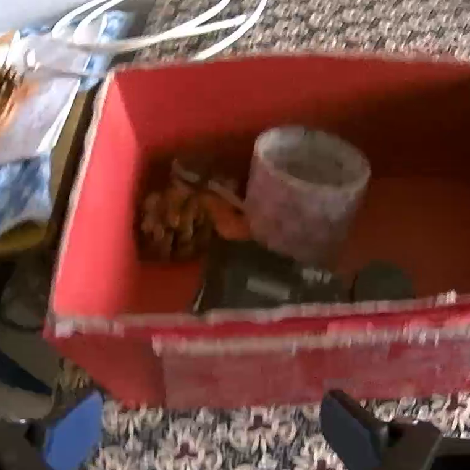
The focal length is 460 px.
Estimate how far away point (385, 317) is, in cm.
17.5
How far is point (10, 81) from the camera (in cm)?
48.0
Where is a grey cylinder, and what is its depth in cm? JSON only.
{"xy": [305, 194], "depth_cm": 27.1}
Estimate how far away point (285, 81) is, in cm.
29.0
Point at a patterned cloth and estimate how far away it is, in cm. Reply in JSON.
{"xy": [390, 16], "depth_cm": 49.2}
